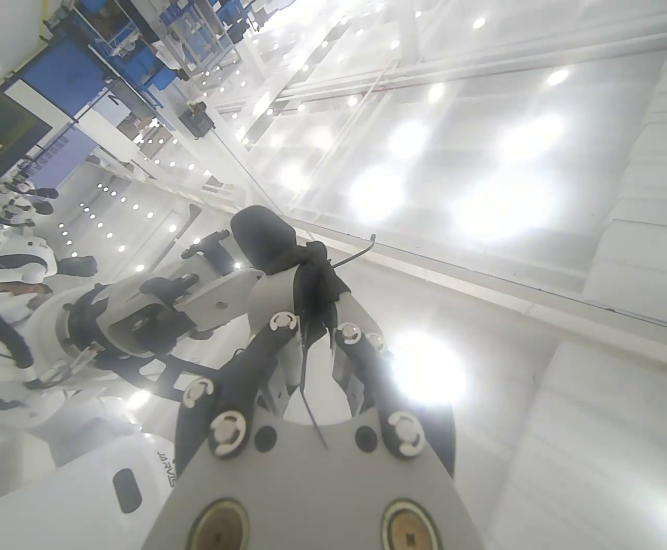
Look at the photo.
Query: What is the depth value of the point at (526, 35)?
(A) 0.76 m
(B) 3.44 m
(C) 0.36 m
(D) 1.62 m
Result: (B) 3.44 m
Query: distance camera the point at (218, 45)
(A) 3.94 m
(B) 13.44 m
(C) 24.81 m
(D) 7.28 m
Result: (A) 3.94 m
Query: distance the point at (163, 487) and the point at (392, 172)
(A) 2.89 m
(B) 7.43 m
(C) 11.91 m
(D) 4.63 m
Result: (D) 4.63 m
Query: Distance of the point at (559, 437) from the lens?
(A) 7.91 m
(B) 1.59 m
(C) 2.71 m
(D) 4.63 m
Result: (C) 2.71 m
